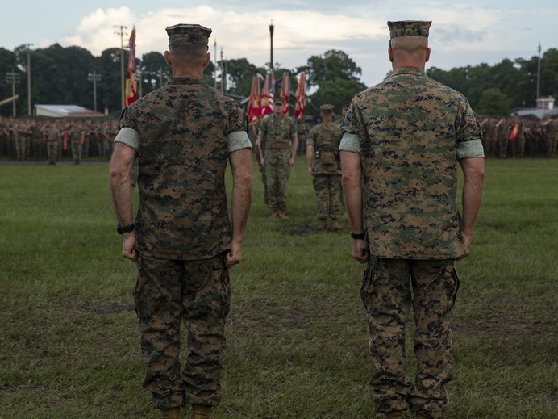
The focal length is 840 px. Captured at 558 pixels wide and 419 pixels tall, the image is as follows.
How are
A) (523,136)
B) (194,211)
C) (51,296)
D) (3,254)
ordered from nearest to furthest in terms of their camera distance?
1. (194,211)
2. (51,296)
3. (3,254)
4. (523,136)

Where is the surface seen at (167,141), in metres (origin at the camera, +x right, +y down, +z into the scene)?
(-0.53, -0.32, 3.99)

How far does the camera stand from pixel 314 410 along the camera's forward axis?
4.58 metres

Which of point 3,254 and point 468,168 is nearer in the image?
point 468,168

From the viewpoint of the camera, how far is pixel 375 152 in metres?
4.11

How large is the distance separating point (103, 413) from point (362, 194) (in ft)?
5.97

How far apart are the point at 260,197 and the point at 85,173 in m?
11.0

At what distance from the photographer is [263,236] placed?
11674mm

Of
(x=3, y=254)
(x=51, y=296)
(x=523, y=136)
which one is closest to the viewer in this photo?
(x=51, y=296)

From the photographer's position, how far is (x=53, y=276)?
340 inches

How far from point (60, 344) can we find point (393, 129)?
10.6ft

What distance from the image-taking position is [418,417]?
4.11 meters

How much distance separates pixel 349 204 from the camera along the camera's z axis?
412cm

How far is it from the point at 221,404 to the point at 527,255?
617 cm

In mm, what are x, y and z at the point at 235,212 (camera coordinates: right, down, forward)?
(-215, 16, 4113)

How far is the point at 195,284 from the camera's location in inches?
160

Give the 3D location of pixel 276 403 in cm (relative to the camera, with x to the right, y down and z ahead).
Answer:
(-2, 109, 473)

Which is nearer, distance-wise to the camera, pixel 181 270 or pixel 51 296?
pixel 181 270

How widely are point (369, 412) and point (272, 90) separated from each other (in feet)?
75.4

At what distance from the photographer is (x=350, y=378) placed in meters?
5.21

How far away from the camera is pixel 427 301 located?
412cm

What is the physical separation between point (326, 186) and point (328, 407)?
8064 millimetres
